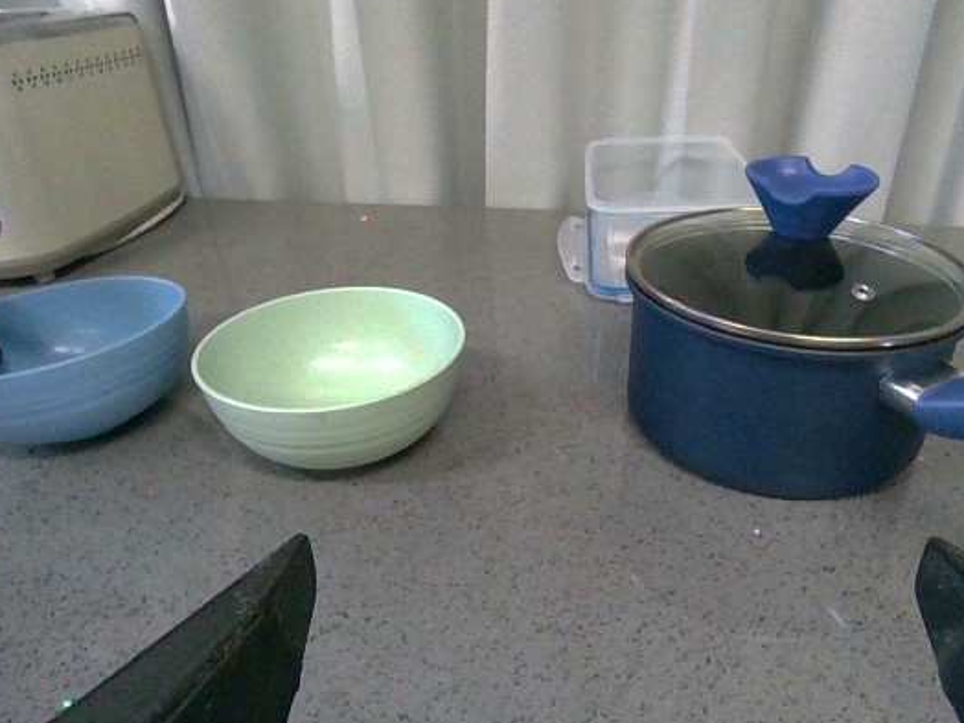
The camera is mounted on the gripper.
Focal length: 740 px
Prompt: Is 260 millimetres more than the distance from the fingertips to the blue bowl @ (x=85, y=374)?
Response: No

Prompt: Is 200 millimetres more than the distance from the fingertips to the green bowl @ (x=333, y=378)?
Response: No

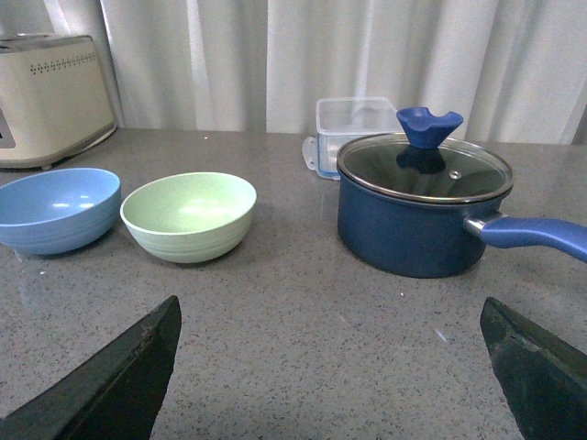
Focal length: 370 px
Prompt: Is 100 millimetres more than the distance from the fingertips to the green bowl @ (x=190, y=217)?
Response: No

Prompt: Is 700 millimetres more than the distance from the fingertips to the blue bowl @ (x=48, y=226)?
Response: Yes

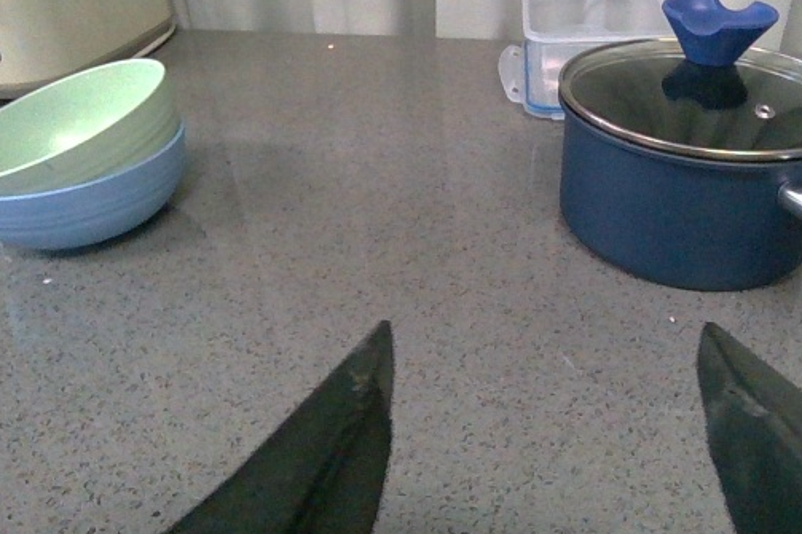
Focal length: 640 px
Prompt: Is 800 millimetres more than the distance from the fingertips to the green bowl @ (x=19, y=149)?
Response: Yes

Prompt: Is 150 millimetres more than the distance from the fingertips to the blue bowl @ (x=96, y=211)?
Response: No

